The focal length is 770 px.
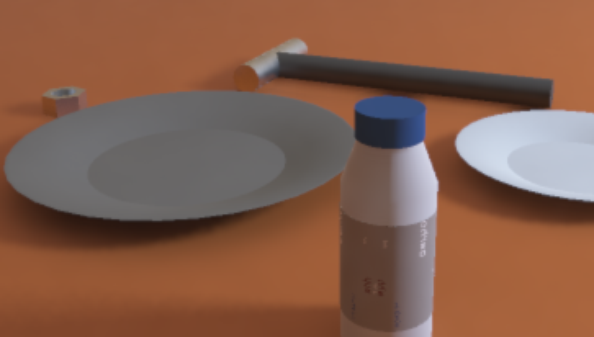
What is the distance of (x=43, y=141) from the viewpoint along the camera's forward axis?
55.7cm

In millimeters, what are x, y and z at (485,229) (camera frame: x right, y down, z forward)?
(111, 35, 456)

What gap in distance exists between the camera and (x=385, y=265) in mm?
328

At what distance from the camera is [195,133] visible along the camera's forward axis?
602 mm

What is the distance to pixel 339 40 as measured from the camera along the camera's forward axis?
891mm

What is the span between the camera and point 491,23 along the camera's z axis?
95.8 centimetres

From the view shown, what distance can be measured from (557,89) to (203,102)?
0.324 m

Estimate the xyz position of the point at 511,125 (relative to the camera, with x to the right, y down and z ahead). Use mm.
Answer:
(163, -33, 581)

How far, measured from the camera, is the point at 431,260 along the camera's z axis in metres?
0.338

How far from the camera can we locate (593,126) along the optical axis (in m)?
0.577

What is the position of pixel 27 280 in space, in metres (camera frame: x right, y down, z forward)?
(-0.141, 0.058, 0.415)

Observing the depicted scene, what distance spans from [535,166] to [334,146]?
13.9 cm

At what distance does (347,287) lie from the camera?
34.4cm

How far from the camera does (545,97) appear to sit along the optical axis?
2.093 feet
